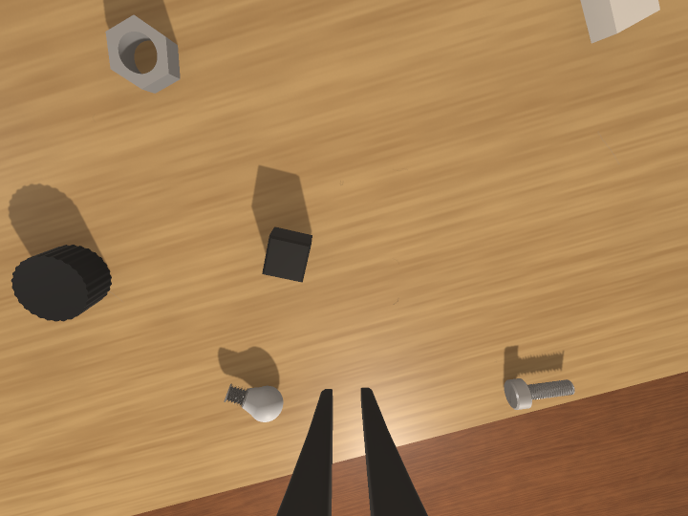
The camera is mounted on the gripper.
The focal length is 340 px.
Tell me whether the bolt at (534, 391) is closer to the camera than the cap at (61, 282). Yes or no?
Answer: no
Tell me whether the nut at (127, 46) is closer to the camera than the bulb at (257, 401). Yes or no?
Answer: yes
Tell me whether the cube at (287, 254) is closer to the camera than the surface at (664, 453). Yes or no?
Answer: yes
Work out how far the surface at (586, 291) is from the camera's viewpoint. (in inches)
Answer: 8.7 in
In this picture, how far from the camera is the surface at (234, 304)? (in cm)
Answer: 20.8 cm
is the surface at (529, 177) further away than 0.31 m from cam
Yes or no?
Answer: no
